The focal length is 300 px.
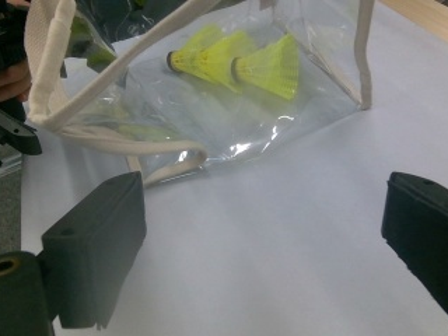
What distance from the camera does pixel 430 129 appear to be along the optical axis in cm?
27.8

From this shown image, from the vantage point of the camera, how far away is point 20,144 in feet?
0.678

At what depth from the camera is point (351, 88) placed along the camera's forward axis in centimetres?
32.0

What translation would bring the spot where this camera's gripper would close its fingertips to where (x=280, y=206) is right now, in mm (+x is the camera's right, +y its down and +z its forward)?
(34, 24, 140)

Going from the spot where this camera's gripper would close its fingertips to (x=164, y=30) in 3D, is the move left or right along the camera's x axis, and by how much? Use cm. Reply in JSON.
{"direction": "left", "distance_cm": 4.2}

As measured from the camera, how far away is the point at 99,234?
6.9 cm

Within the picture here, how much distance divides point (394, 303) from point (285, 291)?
0.238 feet

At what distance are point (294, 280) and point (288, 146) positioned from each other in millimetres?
126

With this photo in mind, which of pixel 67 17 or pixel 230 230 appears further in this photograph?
pixel 230 230

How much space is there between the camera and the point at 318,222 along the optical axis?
0.239 metres

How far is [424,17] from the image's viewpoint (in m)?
0.421

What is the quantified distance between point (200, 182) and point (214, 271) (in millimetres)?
82

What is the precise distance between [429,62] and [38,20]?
0.382 meters

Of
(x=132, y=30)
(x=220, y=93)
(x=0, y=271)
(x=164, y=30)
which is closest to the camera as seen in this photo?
(x=0, y=271)

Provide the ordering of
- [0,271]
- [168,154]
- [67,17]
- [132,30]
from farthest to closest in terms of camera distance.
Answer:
[132,30]
[168,154]
[67,17]
[0,271]

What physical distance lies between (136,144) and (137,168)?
8.5cm

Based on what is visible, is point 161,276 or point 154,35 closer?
point 154,35

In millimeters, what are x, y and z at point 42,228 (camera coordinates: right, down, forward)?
(-159, 54, 272)

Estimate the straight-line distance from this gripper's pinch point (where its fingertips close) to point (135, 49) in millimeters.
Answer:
92

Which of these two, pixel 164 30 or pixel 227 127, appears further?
pixel 227 127

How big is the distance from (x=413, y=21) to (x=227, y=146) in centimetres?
34.4

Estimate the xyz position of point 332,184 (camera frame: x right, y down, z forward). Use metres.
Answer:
(0.094, 0.014, 0.258)

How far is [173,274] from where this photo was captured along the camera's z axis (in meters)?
0.231

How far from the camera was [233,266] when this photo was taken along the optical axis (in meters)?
0.228

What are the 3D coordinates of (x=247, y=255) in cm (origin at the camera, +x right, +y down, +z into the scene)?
(1.8, 6.7, 23.2)

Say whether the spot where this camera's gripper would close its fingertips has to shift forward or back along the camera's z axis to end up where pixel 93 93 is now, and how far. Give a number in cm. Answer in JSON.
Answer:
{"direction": "forward", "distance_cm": 4.1}

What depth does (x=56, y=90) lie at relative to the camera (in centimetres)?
17.4
